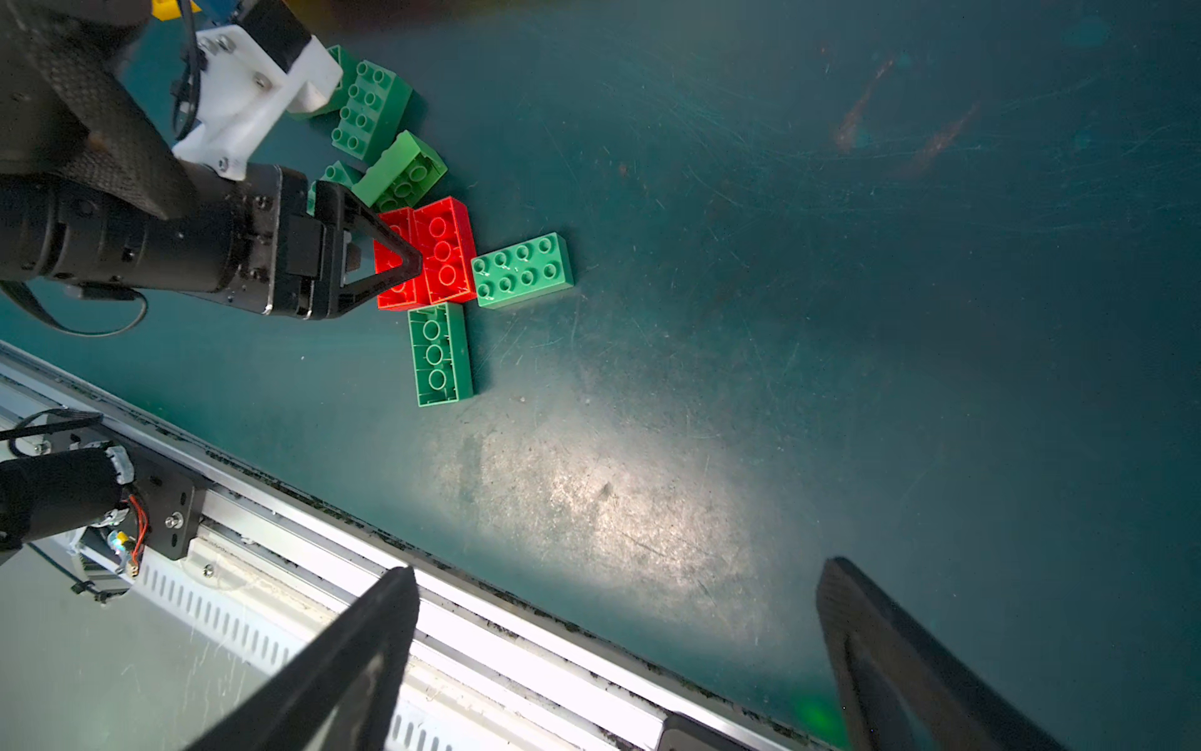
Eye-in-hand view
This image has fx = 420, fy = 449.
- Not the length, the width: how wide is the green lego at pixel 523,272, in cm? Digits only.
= 3.3
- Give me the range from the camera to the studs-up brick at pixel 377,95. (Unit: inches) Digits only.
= 12.0
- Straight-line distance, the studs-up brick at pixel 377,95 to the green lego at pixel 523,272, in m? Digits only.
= 0.170
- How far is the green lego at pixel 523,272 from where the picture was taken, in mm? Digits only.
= 274
